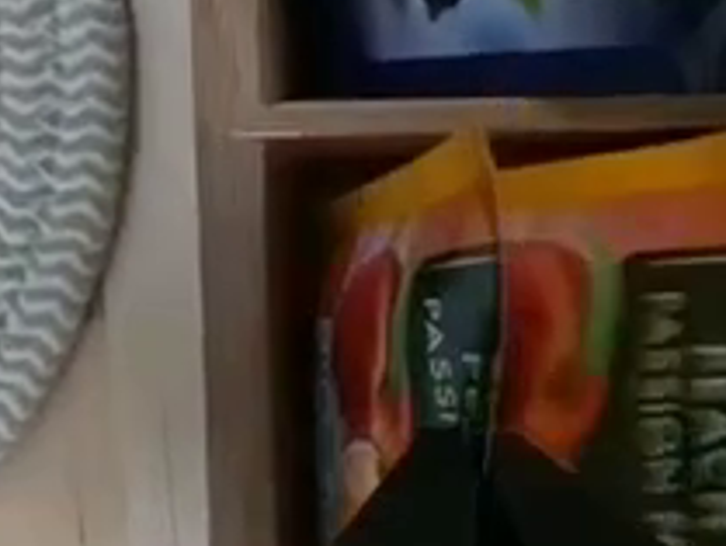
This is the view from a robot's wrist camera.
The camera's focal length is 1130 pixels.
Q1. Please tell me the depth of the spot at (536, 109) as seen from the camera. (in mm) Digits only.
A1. 132

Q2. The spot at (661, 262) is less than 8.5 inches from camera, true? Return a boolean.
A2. True

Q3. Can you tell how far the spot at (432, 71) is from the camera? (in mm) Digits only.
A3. 141

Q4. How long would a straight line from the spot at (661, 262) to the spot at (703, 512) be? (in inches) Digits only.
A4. 1.1

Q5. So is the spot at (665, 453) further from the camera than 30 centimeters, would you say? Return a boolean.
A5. False

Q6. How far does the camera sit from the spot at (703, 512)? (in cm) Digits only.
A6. 12.4

